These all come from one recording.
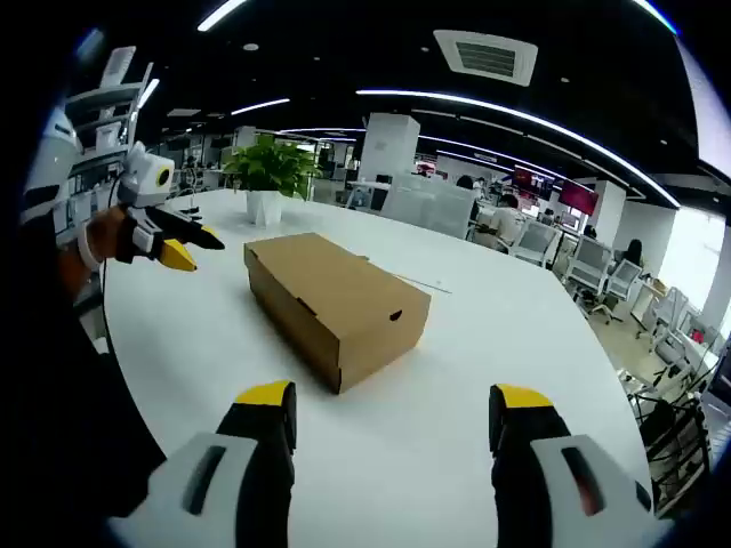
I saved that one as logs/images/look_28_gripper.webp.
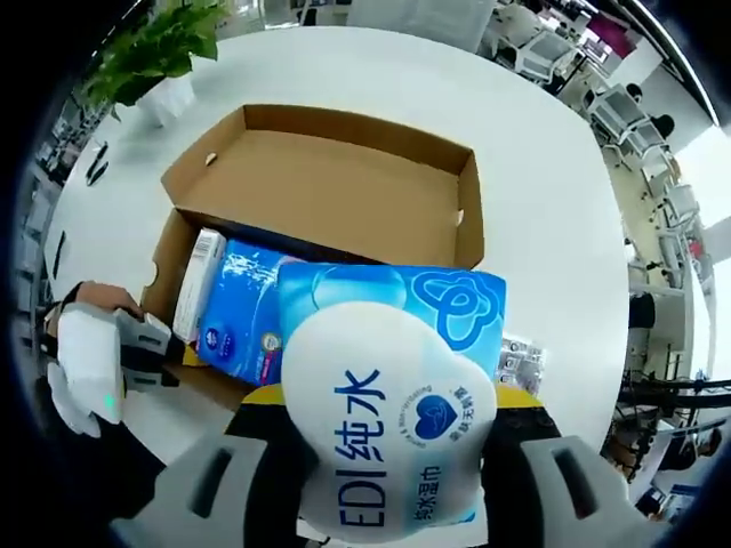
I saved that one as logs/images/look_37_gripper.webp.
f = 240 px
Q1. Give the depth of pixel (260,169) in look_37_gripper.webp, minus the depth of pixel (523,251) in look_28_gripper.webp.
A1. -187.0 centimetres

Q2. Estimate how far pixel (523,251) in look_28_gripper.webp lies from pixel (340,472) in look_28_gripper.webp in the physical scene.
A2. Roughly 244.0 centimetres

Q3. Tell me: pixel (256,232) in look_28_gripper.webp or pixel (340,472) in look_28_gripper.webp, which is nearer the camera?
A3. Pixel (340,472) in look_28_gripper.webp

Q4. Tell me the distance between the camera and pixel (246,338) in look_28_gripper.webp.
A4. Roughly 37.2 centimetres

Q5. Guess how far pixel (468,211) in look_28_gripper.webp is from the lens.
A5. Roughly 112.7 centimetres

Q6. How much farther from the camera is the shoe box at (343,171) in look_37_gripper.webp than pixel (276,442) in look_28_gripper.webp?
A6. 16.4 centimetres

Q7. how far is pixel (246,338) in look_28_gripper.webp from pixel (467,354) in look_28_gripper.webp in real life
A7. Roughly 39.9 centimetres

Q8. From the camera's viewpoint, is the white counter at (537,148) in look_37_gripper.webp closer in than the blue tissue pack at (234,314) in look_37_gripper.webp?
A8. Nope

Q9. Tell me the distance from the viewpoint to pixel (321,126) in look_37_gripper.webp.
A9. Roughly 24.2 centimetres

